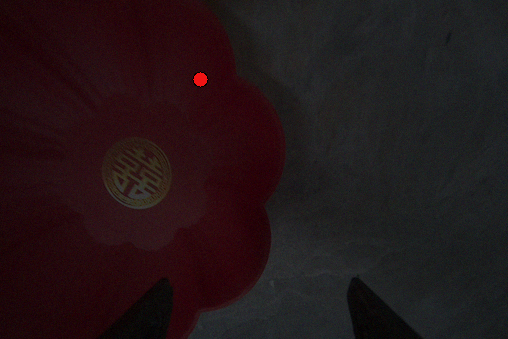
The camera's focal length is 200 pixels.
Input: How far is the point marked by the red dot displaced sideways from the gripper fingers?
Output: Left: 0.045 m.
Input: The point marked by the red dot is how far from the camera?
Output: 0.159 m.
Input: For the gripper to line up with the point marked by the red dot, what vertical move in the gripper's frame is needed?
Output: Up: 0.081 m.
